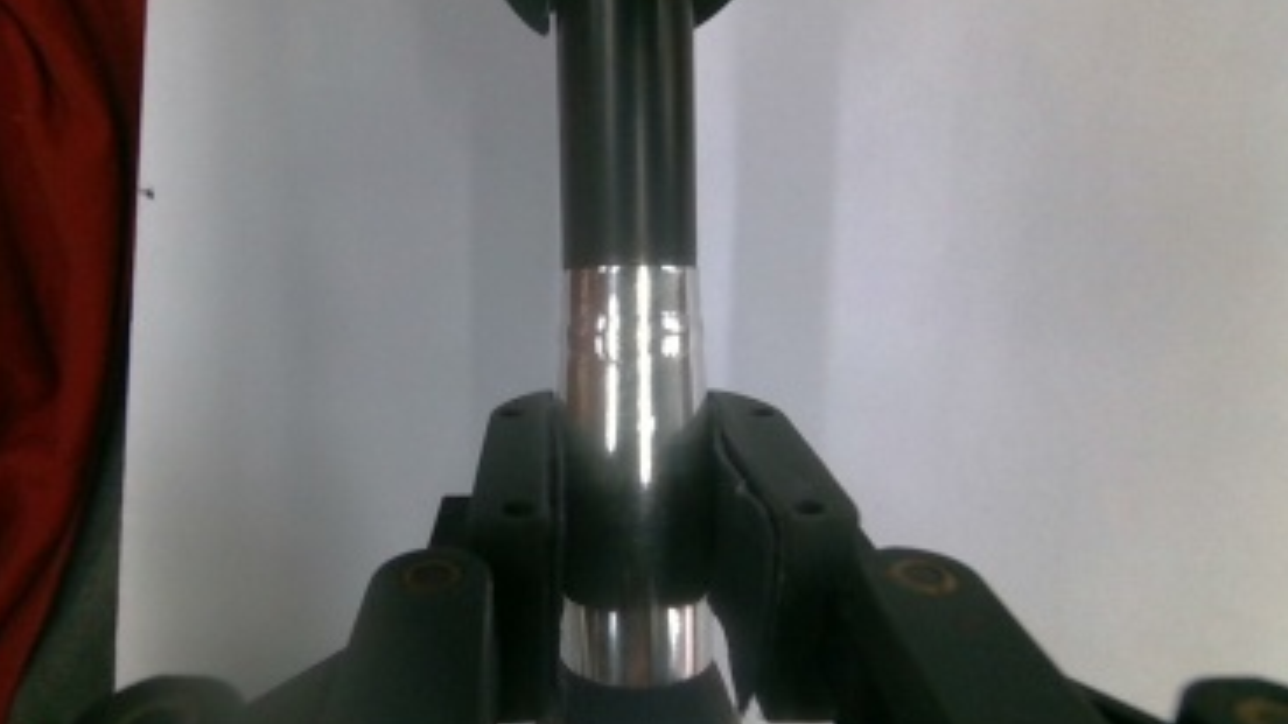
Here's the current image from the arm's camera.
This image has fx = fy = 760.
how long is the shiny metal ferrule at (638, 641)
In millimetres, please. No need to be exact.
It's about 47 mm long.
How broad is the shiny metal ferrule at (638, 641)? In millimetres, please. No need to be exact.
It measures about 15 mm.
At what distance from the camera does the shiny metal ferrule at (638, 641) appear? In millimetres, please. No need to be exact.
It's about 88 mm away.
